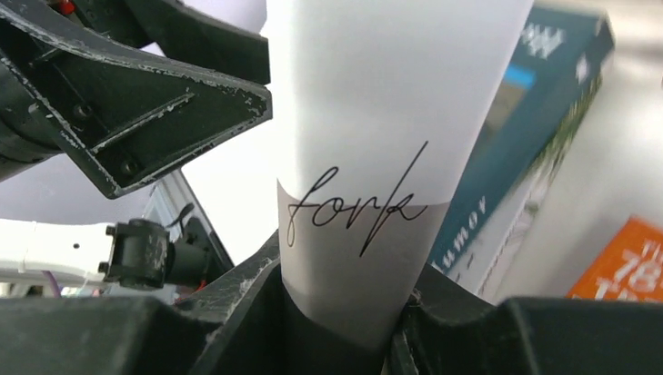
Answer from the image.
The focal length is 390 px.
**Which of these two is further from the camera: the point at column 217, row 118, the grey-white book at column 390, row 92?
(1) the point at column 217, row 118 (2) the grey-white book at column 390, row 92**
1

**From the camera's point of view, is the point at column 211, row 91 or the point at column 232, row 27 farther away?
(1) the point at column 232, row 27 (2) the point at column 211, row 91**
1

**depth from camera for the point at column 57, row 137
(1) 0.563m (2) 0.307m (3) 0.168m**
3

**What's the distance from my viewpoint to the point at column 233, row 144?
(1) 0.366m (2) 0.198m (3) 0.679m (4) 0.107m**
3

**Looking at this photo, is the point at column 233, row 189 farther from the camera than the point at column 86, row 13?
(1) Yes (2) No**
1

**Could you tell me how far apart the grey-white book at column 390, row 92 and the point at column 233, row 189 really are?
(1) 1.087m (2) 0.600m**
2

